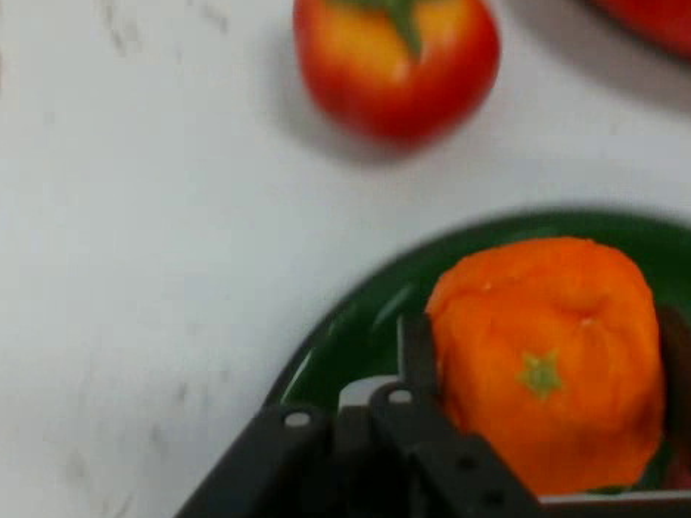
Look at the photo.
What distance is there between the orange fruit at pixel (550, 356) and the tomato at pixel (392, 31)? Use centimetres. Round it. Just the number.
Answer: 15
What distance is there between the spot at (373, 203) and the spot at (517, 277)? Use centimetres. Round it. Just the number.
Answer: 15
What distance is there between the spot at (597, 16) and the spot at (164, 390)? Use centimetres. Round it. Just the number.
Answer: 21
What distance is there between the spot at (40, 265) and the spot at (99, 190)? Use centimetres. Round it. Just the number.
Answer: 4
what is distance of the tomato at pixel (392, 31) to the camera
Use centimetres. Round it. Just the number.
Answer: 28
What's the range from the camera to the orange fruit at pixel (550, 356)? Use centimetres. Round it. Just the number.
Answer: 17
Compare the depth of the spot at (273, 417) and the spot at (597, 16). Which is farther?
Answer: spot at (597, 16)
